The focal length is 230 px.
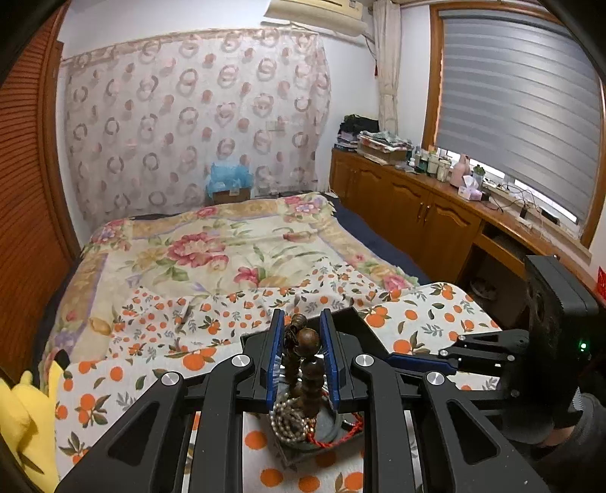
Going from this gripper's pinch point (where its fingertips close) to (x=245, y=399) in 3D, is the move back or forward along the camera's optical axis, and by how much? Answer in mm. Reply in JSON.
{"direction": "back", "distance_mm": 64}

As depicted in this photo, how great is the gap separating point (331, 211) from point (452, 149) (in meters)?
1.17

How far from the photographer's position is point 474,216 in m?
1.00

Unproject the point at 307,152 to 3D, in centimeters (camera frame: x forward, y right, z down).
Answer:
(193.0, 4.1, -94.0)

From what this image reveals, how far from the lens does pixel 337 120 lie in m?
1.89

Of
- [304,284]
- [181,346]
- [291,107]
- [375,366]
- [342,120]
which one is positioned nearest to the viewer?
[375,366]

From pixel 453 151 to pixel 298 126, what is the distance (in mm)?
1303

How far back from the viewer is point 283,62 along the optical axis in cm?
141.0

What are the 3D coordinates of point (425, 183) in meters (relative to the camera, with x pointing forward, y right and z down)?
(1.264, 0.766, -0.466)

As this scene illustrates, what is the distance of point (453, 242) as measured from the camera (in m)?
1.16

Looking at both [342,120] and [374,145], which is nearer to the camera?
[374,145]

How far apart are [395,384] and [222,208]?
1.29 meters

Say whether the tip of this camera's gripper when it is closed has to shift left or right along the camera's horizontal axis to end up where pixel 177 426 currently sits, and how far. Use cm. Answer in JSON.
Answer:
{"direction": "left", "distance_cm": 3.9}

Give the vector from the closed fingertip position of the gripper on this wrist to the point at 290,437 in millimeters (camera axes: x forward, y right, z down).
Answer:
(33, -11, 126)

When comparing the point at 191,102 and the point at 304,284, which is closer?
the point at 304,284

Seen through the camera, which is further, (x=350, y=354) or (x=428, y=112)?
(x=428, y=112)

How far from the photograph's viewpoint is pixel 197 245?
0.94 m

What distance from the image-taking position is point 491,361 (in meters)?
0.13

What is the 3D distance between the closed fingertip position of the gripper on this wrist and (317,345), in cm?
2.0

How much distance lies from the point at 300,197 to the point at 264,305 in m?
0.90

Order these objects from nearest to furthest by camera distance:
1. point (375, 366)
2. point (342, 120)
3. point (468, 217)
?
point (375, 366), point (468, 217), point (342, 120)

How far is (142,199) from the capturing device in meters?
1.54

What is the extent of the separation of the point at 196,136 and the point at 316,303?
1653 mm

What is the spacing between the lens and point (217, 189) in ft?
5.59

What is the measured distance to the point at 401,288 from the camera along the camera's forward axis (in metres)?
0.80

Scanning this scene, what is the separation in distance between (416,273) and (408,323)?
2.156ft

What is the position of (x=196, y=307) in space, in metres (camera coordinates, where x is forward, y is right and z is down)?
(0.595, -0.297, 0.138)
